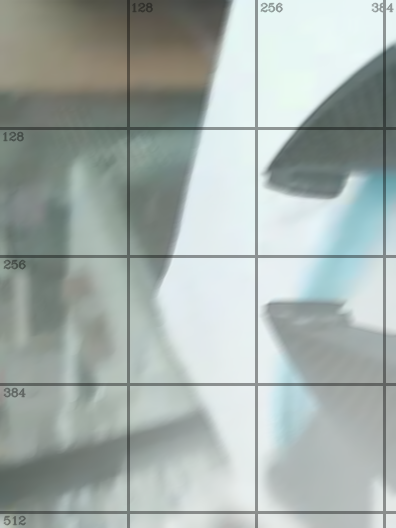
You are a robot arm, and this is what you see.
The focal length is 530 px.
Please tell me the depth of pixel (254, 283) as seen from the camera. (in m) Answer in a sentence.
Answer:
Seen from the camera, pixel (254, 283) lies at a depth of 0.510 meters.
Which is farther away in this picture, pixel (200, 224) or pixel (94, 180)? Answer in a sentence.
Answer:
Looking at pixel (200, 224) and pixel (94, 180), the one further back is pixel (94, 180).
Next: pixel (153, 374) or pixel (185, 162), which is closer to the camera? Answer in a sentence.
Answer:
Between pixel (153, 374) and pixel (185, 162), the lens is nearest to pixel (153, 374).
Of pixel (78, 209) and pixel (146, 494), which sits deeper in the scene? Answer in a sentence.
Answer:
Out of pixel (78, 209) and pixel (146, 494), the one further from the camera is pixel (78, 209).
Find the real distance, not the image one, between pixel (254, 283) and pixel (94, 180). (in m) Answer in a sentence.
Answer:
Between pixel (254, 283) and pixel (94, 180), the distance is 0.649 meters.
